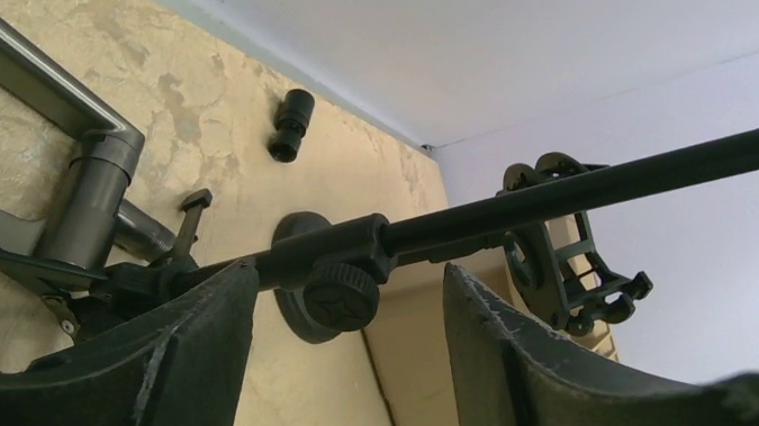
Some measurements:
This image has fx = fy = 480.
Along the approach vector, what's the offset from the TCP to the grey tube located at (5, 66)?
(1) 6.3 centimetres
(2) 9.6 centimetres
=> (2)
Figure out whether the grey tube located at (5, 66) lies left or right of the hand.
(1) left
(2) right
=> (1)
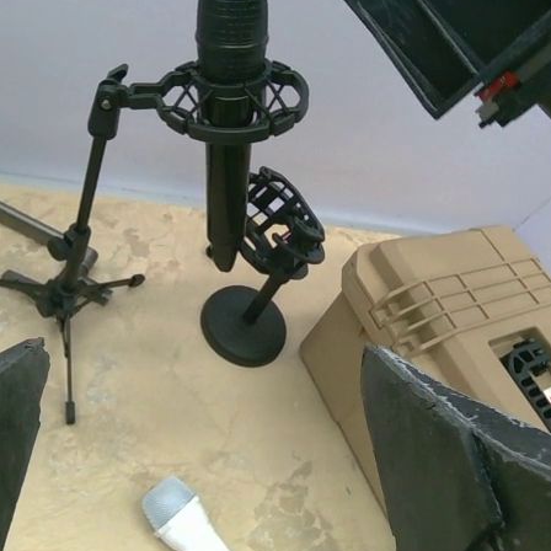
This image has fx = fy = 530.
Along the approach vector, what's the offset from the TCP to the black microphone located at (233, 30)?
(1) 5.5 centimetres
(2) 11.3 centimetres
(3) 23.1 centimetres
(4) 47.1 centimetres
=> (3)
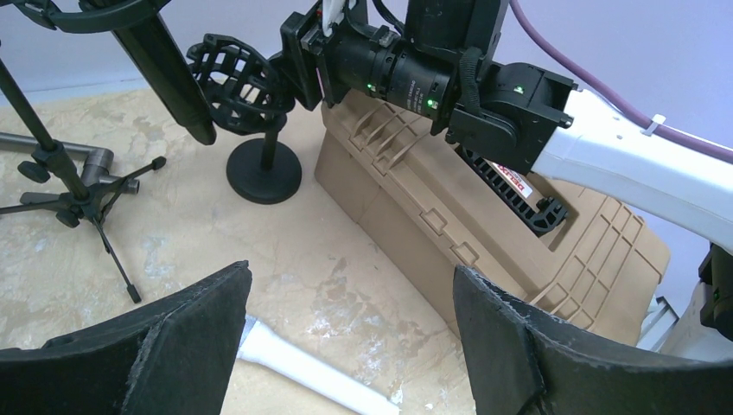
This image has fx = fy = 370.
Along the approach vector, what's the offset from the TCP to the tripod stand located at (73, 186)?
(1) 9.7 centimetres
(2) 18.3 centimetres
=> (2)
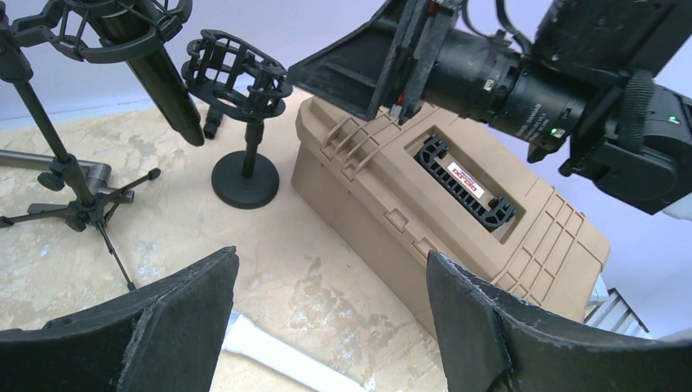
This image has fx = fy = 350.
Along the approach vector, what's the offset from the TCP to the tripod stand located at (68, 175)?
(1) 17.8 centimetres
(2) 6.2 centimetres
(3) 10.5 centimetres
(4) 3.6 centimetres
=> (1)
